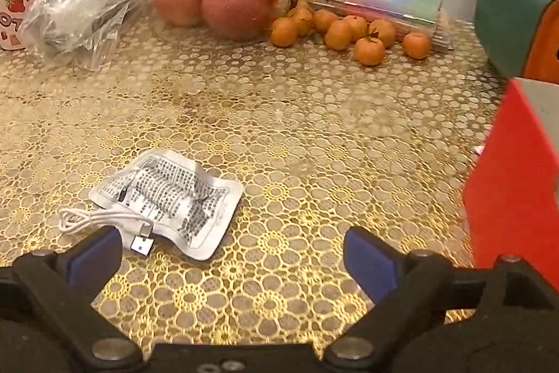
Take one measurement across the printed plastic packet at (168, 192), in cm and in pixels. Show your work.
Physical size ≈ 5.2 cm
Opposite edges: (152, 222), (187, 159)
Size in the image = √((187 − 152)² + (222 − 159)²) = 72 px
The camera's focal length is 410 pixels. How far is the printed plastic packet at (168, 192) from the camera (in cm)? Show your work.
Depth = focal length × physical size / size in the image = 410 × 5.2 / 72 = 29.6 cm
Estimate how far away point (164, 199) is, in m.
0.274
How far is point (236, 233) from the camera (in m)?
0.273
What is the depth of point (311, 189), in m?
0.301
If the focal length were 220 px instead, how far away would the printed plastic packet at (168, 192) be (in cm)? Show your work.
Depth = focal length × physical size / size in the image = 220 × 5.2 / 72 = 15.9 cm
